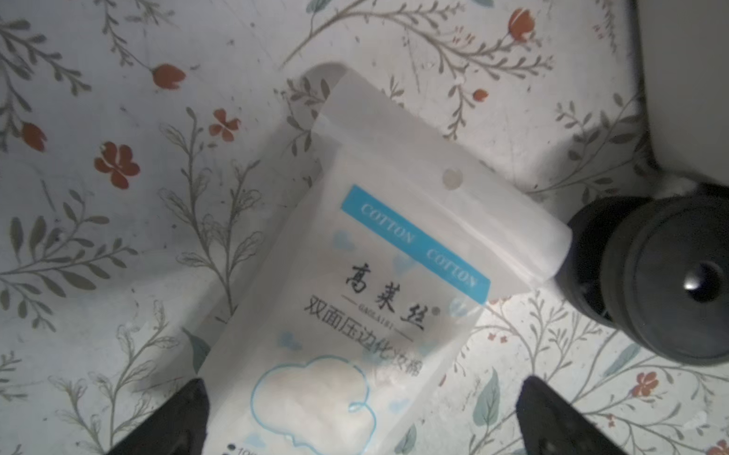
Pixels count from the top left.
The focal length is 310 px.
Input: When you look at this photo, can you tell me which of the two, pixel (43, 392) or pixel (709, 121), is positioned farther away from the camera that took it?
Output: Pixel (43, 392).
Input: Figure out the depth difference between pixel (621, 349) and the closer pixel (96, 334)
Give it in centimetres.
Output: 2.8 centimetres.
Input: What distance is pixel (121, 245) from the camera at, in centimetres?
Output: 13.4 centimetres.
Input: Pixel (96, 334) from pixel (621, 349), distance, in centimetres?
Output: 25.7 centimetres.
